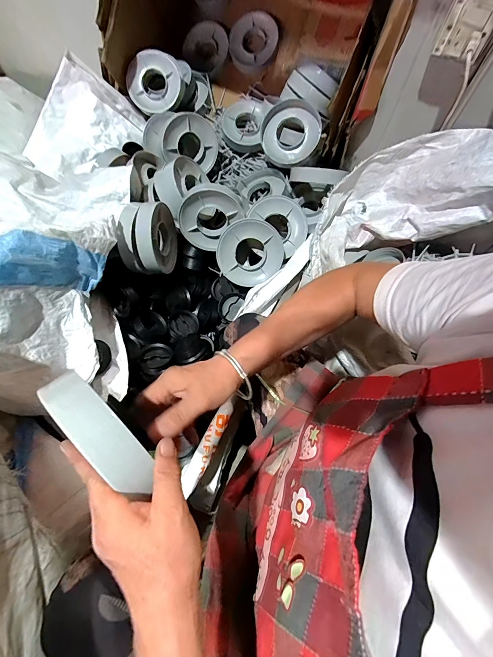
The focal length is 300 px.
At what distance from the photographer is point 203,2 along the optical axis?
3.585 ft

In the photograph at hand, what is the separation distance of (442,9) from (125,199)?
740 mm

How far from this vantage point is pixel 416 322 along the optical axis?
0.268 m

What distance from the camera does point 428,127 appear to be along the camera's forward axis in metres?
0.771

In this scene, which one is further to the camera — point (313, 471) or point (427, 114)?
point (427, 114)

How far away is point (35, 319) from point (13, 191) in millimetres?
333

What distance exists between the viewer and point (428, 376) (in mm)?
217

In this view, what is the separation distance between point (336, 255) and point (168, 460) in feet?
1.755

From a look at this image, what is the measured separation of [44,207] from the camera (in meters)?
0.671

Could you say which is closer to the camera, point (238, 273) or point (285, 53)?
point (238, 273)

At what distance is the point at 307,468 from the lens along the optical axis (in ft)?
0.894

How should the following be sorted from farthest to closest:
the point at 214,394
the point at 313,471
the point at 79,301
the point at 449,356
1. the point at 79,301
2. the point at 214,394
3. the point at 313,471
4. the point at 449,356

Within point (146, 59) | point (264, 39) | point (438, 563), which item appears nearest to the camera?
point (438, 563)

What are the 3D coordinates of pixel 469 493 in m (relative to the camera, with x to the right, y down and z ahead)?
(0.120, 0.089, 0.161)

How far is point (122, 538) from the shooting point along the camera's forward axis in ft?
0.662

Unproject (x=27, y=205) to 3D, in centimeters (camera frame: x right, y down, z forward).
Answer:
(-48.4, -27.1, 65.9)

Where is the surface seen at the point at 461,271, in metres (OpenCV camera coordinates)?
(0.178, -0.047, 0.246)

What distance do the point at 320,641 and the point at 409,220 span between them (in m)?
0.707

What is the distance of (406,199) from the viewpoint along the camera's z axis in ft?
2.242

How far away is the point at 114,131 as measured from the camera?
3.164ft

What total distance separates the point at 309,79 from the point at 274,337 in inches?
34.40

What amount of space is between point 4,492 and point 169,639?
260 mm

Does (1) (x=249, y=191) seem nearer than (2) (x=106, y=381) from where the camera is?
No
